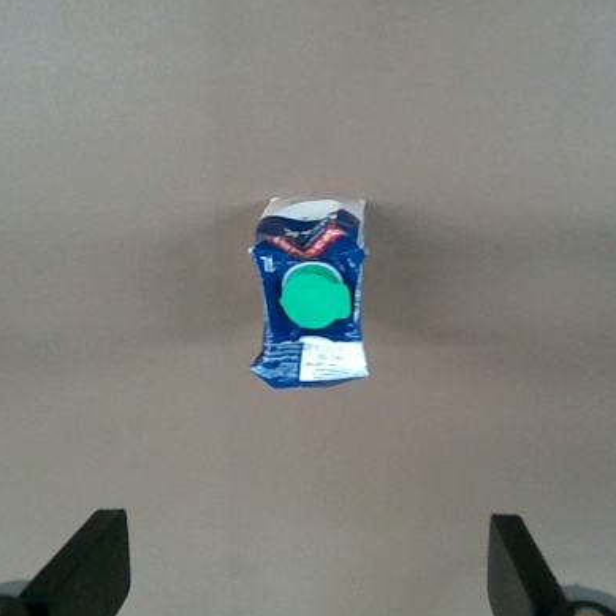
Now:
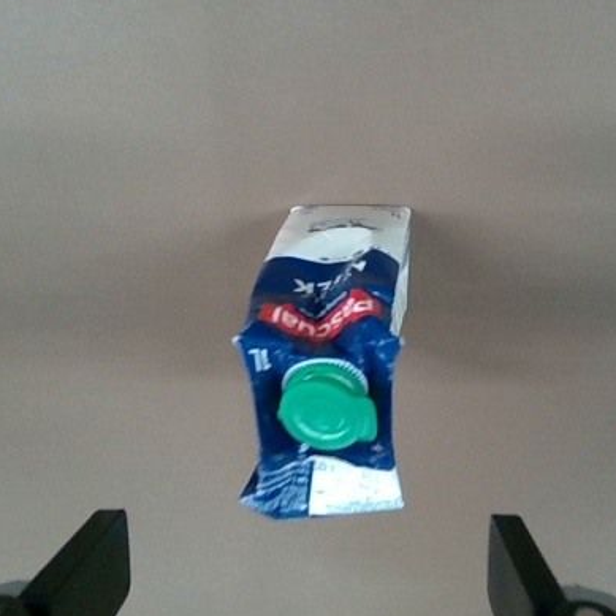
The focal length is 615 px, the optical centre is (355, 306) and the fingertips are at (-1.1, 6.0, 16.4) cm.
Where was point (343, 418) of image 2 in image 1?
[326, 302]
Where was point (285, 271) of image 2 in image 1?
[277, 224]
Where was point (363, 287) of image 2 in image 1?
[337, 224]
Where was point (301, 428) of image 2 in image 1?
[295, 311]
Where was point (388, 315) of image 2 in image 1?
[355, 238]
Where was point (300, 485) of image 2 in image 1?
[293, 361]
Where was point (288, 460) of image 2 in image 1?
[286, 339]
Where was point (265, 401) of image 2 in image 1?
[271, 294]
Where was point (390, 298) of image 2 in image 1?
[355, 234]
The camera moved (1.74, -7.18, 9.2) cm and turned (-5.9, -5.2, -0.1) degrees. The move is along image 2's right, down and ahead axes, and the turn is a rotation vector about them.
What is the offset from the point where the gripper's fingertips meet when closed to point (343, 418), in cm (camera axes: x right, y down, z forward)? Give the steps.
Same point in image 1: (326, 302)
Lens distortion: small
Without the rotation = (326, 302) rotated by (5.9, 5.2, 0.1) degrees = (382, 238)
Disparity in y = 238 - 418 = -180 px
Pixels from centre = 238 - 306 = -68 px
Depth = (focal length × move down - pixels from centre × move ahead) / disparity = (615 × (-7.18) - (-68) × 9.2) / (-180) = (-4415.7 - (-625.6)) / (-180) = -3790.1 / (-180) = 21.1 cm
Right of the camera = (x - centre x) × depth / focal length = (343 - 355) × 21.1 / 615 = -0.4 cm
Down from the camera = (y - centre y) × depth / focal length = (418 - 306) × 21.1 / 615 = 3.8 cm
Offset = (right, down, depth) - fingertips = (-0.4, 3.8, 21.1) - (-1.1, 6.0, 16.4) = (0.7, -2.2, 4.7) cm
Would closing now pinch that exact spot? no
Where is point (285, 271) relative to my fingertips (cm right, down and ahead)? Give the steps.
Same point in image 1: (277, 224)
Lens distortion: small
Without the rotation = (277, 224) rotated by (5.9, 5.2, 0.1) degrees = (333, 159)
Disparity in y = 159 - 271 = -112 px
Pixels from centre = 159 - 306 = -147 px
Depth = (focal length × move down - pixels from centre × move ahead) / disparity = (615 × (-7.18) - (-147) × 9.2) / (-112) = (-4415.7 - (-1352.4)) / (-112) = -3063.3 / (-112) = 27.4 cm
Right of the camera = (x - centre x) × depth / focal length = (285 - 355) × 27.4 / 615 = -3.1 cm
Down from the camera = (y - centre y) × depth / focal length = (271 - 306) × 27.4 / 615 = -1.6 cm
Offset = (right, down, depth) - fingertips = (-3.1, -1.6, 27.4) - (-1.1, 6.0, 16.4) = (-2.0, -7.6, 11.0) cm
Would closing now pinch that exact spot? no
